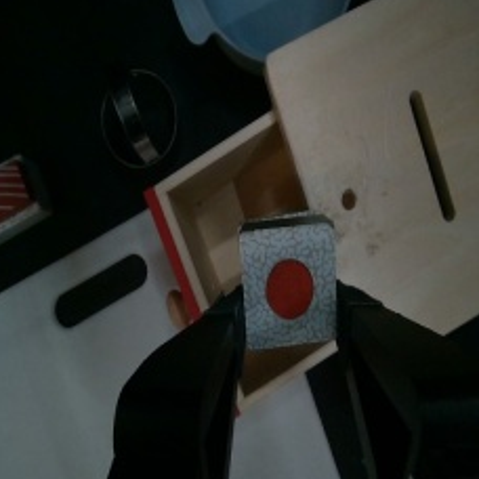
Of the pair the sushi and the wooden box, the one farther out is the wooden box.
Along the camera's viewing axis, the white board is 28.2 cm out.
The sushi at x=286, y=286 and the white board at x=76, y=400 are 24.3 cm apart.
